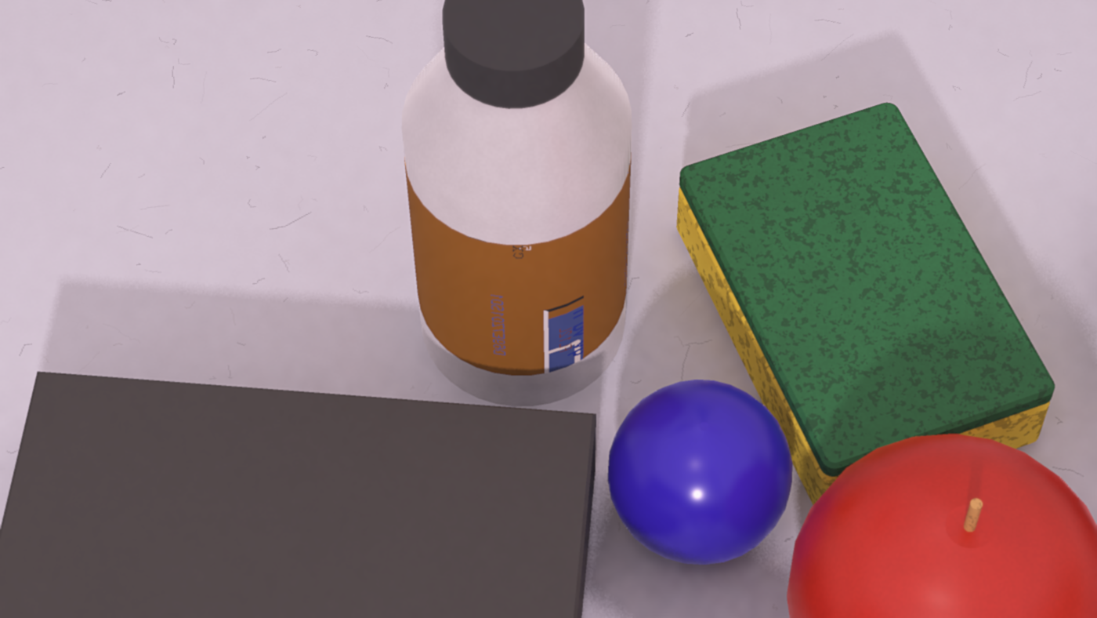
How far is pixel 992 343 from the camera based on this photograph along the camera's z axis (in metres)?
0.584

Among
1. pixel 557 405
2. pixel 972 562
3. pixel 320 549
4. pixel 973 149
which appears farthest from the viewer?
pixel 973 149

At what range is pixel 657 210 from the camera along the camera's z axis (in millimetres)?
636

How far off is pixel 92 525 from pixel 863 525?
0.173 metres

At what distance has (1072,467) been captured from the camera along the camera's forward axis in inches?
23.44

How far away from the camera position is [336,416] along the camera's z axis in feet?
1.871

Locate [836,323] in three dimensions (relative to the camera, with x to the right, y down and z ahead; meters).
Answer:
(0.069, 0.003, 0.587)

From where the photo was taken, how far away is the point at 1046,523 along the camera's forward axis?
0.518m

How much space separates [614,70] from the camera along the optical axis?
66.1 cm

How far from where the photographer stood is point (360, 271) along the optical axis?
2.057 feet

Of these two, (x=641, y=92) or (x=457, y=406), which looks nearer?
(x=457, y=406)

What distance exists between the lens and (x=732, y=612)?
576 mm

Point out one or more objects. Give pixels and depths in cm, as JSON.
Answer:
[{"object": "sponge", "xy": [858, 294], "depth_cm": 59.2}, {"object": "bottle", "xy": [519, 201], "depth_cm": 53.3}]

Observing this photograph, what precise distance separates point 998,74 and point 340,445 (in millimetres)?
214

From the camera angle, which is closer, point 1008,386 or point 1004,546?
point 1004,546

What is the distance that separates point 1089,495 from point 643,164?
0.144 meters

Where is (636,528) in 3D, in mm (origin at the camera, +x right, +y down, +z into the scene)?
(20, 50, 562)

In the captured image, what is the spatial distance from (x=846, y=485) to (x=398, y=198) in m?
0.163
